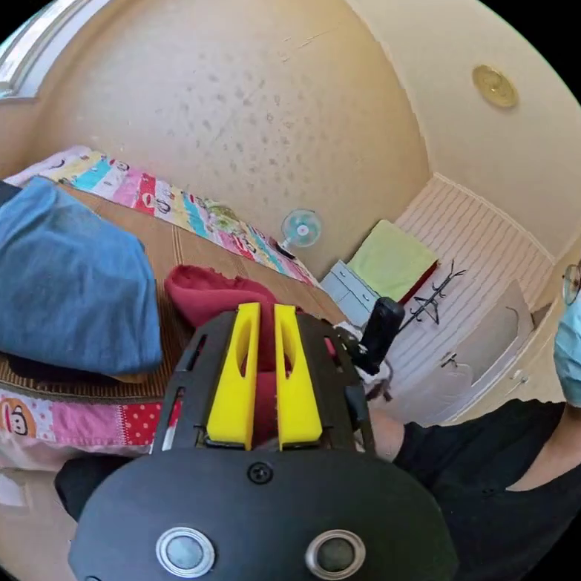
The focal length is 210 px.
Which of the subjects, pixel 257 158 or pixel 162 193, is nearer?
pixel 162 193

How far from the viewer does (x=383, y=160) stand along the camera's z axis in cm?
219.1

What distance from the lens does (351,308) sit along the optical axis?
2630 mm

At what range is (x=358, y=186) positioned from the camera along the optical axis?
2285 mm

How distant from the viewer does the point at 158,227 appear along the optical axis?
31.58 inches

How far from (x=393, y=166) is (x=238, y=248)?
2360 millimetres

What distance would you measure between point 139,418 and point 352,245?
2.971 metres

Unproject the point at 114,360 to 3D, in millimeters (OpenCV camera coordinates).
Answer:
(-230, 89, 203)

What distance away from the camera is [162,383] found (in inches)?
13.01

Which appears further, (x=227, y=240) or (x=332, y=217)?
(x=332, y=217)

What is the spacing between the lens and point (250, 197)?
1.820 meters

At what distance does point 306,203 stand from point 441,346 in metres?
2.313

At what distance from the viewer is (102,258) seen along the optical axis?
243mm

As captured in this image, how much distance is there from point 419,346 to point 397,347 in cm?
29.8

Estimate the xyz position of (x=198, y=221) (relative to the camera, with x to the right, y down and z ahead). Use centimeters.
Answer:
(-56.8, -44.5, 120.7)

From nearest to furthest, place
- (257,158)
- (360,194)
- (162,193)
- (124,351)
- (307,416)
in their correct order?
(307,416) < (124,351) < (162,193) < (257,158) < (360,194)

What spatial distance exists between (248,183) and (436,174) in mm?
2947

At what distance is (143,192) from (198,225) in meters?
0.403

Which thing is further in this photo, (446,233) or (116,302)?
(446,233)

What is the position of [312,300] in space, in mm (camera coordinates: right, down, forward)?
(148, 65, 1437)

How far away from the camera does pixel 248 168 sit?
1647mm

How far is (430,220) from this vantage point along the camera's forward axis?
2573 millimetres

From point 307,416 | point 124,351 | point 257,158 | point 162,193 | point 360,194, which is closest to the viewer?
point 307,416
